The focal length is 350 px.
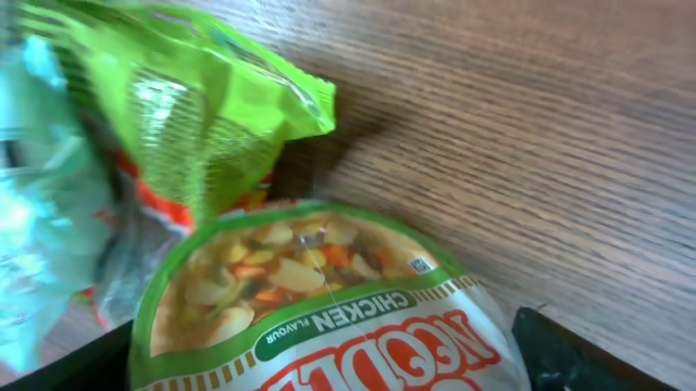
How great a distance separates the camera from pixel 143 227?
0.130m

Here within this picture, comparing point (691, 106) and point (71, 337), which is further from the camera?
point (71, 337)

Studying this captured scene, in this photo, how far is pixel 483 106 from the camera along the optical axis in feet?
0.391

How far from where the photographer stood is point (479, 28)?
0.113m

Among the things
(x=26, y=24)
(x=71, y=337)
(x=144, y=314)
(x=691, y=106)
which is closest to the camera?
(x=144, y=314)

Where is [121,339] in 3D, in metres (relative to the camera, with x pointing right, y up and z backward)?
(-0.046, -0.030, -0.072)

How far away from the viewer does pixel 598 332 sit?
12.7cm

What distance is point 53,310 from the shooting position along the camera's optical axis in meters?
0.143

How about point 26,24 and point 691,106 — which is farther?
point 26,24

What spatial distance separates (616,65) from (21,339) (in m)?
0.237

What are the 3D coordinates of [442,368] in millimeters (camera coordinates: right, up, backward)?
(19, -35, -70)

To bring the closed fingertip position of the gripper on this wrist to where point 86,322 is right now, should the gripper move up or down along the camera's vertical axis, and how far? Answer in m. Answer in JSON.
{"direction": "down", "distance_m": 0.043}

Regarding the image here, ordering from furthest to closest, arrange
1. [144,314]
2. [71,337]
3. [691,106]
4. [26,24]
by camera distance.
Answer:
[71,337]
[26,24]
[691,106]
[144,314]

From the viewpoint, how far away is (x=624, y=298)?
0.122 metres

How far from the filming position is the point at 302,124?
109 millimetres

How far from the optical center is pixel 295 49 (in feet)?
0.435

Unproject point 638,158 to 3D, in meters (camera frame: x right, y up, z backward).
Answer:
(0.093, 0.011, -0.110)

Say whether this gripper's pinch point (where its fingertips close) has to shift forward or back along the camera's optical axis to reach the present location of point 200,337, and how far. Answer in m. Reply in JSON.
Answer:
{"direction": "back", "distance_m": 0.024}

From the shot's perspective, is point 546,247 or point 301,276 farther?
point 546,247

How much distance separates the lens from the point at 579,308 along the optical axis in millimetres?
127

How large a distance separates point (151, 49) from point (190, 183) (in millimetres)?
44

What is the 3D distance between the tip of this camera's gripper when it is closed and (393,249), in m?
0.024

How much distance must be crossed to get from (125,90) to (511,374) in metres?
0.135

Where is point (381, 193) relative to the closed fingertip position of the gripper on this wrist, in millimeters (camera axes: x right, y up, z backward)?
(14, 35, -43)

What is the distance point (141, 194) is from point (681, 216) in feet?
0.589

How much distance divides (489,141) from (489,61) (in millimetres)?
26

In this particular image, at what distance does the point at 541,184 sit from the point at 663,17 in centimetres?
5.6
